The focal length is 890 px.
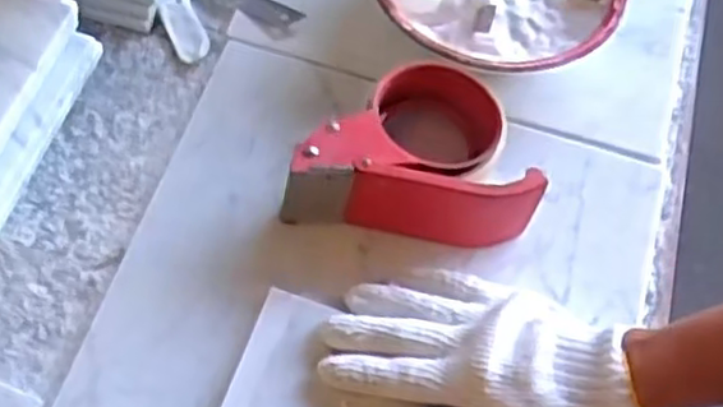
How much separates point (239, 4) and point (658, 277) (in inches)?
13.28

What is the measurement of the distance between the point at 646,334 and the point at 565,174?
143mm

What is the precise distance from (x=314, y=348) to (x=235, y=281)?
69 mm

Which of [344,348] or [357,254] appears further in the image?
[357,254]

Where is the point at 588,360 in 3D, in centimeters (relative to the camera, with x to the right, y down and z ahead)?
(11.8, 8.3, 47.5)

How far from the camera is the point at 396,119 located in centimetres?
57.4

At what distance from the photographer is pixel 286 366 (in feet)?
1.62

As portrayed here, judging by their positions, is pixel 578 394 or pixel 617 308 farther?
pixel 617 308

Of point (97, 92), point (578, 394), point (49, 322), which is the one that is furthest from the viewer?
point (97, 92)

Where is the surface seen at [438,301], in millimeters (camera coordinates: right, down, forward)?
(43, 56, 508)

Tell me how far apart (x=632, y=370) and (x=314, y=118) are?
257 millimetres

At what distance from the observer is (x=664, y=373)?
0.45 metres

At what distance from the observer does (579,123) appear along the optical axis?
601 millimetres

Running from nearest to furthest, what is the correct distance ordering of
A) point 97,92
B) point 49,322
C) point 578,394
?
point 578,394
point 49,322
point 97,92

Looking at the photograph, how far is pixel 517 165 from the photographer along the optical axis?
1.904ft

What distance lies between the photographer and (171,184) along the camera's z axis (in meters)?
0.56

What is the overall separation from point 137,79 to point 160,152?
6.2cm

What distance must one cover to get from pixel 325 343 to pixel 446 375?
69mm

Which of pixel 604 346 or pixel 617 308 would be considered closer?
pixel 604 346

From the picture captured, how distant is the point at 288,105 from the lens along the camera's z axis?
60.0cm

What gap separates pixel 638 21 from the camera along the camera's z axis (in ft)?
2.11

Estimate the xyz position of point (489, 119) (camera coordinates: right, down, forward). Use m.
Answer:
(0.079, -0.052, 0.563)

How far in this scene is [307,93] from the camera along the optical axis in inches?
23.70
